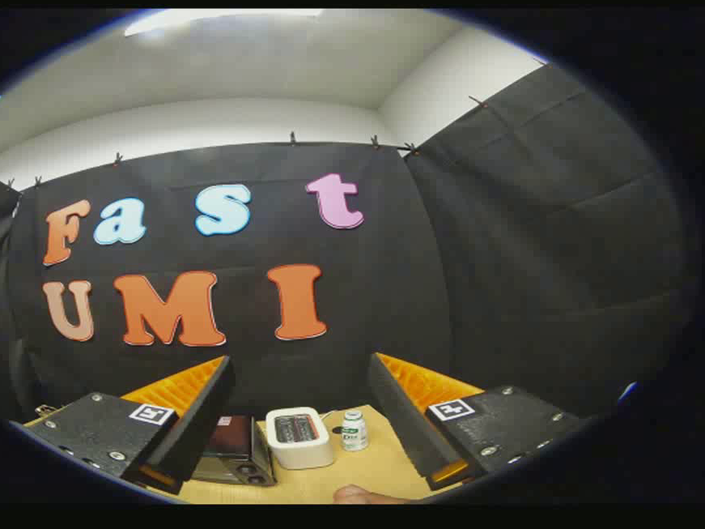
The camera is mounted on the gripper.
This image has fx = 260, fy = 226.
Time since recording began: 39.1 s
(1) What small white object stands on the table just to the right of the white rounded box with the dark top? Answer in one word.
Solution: Bottle
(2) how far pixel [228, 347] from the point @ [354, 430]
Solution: I'd say 0.445 meters.
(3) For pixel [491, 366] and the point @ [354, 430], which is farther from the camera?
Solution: Pixel [491, 366] is the farther one.
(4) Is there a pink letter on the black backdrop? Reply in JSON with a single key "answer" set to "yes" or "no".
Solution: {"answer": "yes"}
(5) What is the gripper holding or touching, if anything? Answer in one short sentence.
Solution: The gripper is open and isn't holding anything.
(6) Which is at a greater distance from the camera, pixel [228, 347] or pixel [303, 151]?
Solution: Pixel [303, 151] is deeper.
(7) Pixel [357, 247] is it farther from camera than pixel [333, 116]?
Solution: No.
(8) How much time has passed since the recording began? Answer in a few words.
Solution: 39.1 seconds
